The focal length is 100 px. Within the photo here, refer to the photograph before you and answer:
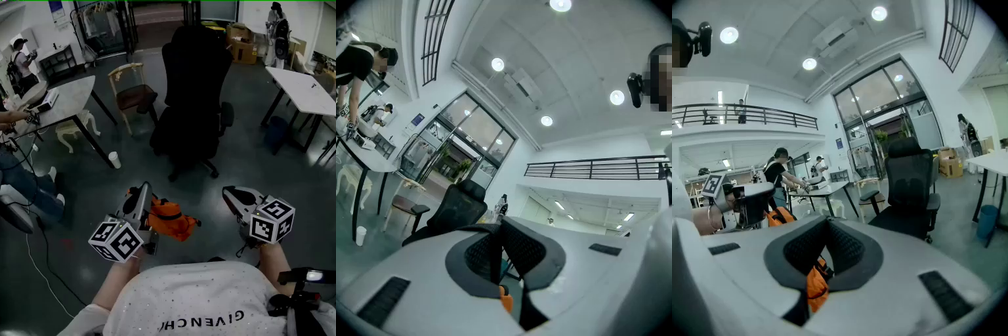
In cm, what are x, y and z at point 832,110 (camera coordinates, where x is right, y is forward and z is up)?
(-30.1, 423.4, 269.4)

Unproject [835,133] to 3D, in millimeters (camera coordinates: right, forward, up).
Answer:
(-173, 4350, 1567)

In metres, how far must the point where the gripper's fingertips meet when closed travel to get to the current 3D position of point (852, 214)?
2.010

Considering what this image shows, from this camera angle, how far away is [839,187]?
1.491 meters

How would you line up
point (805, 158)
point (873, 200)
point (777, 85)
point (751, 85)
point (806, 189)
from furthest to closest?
point (805, 158), point (777, 85), point (751, 85), point (806, 189), point (873, 200)

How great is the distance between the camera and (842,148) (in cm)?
428.4

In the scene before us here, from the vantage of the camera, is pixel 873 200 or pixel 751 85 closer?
pixel 873 200

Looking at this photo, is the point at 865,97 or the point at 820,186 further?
the point at 865,97

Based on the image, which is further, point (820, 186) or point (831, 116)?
point (831, 116)

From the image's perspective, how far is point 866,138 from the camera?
3.966 m

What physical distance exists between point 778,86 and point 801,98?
1.329 metres

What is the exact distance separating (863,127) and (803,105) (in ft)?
10.440

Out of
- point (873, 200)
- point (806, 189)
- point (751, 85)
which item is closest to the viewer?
point (873, 200)

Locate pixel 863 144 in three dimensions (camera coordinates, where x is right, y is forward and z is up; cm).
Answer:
(95.7, 396.6, 94.0)

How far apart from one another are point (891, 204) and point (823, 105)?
5.093 metres

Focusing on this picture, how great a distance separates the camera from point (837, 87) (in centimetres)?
380.8

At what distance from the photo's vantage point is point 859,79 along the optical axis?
354.1 cm

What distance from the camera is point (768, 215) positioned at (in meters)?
0.203

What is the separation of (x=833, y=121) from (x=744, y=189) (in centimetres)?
471.1

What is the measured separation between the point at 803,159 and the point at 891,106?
5.438 m

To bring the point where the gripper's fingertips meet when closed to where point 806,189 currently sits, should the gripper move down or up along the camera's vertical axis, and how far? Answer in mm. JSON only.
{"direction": "down", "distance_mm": 286}

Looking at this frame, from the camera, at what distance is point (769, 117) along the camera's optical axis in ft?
9.145

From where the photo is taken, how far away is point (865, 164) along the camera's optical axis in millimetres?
3948

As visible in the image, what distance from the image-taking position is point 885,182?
11.423 ft

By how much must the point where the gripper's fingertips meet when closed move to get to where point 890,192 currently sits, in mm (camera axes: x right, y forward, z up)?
(583, 945, -222)

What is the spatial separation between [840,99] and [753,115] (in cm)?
389.0

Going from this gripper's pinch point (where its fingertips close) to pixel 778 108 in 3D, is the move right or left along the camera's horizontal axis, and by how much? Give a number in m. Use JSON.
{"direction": "left", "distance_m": 2.404}
